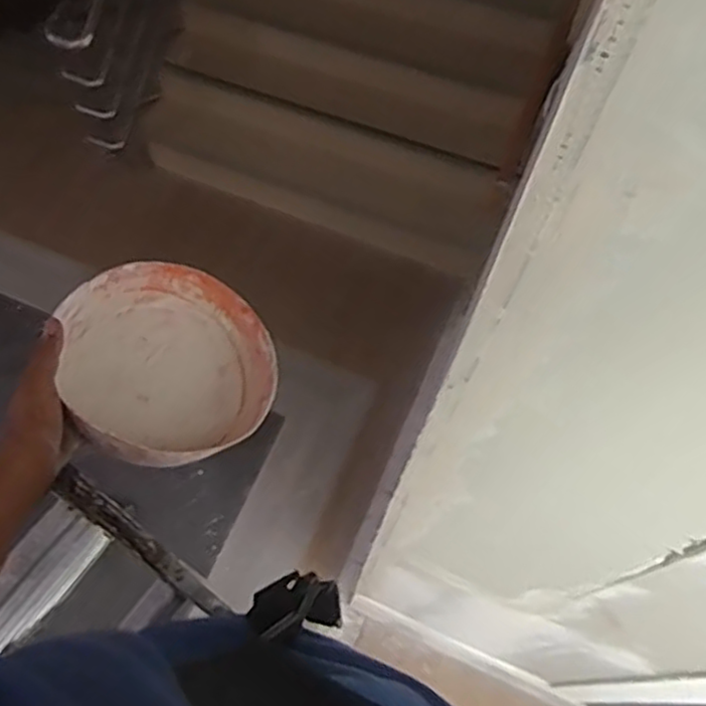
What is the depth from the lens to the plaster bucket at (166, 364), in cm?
69.8
